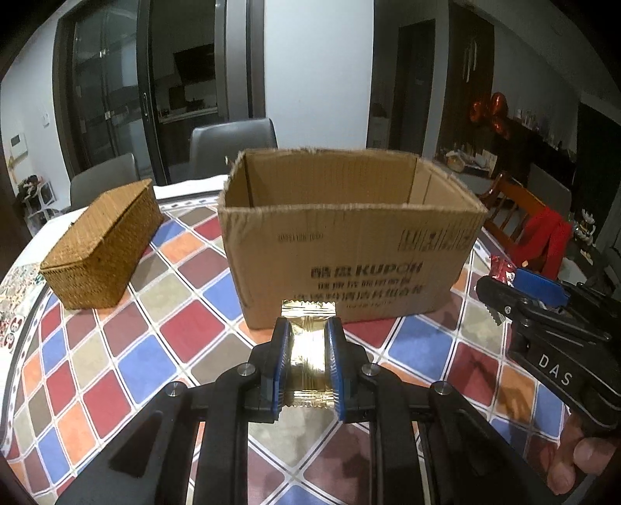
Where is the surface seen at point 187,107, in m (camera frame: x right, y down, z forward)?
(-1.758, -2.294, 2.613)

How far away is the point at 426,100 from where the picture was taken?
2.002 m

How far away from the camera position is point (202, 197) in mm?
510

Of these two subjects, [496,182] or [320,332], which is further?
[496,182]

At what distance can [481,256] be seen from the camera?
0.356m

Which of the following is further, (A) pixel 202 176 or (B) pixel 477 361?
(A) pixel 202 176

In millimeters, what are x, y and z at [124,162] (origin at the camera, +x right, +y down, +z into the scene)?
(-653, -361, 604)

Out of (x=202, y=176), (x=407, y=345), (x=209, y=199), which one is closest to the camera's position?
(x=407, y=345)

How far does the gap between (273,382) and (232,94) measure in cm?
159.2

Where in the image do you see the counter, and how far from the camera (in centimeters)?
(140, 365), 20.6 centimeters

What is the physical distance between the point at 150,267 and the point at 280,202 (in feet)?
0.782

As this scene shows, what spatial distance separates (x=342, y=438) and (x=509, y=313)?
16.7 centimetres

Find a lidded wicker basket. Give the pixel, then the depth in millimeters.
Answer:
(103, 249), 240 millimeters

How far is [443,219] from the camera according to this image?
0.167 meters

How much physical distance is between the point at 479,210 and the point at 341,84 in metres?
1.286

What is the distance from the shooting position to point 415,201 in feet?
0.985

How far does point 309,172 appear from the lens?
27.9 centimetres

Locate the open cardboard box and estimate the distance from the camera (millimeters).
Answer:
[349, 249], 182 millimeters

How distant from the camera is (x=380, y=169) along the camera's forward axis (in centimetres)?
28.4

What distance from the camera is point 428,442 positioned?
0.052m
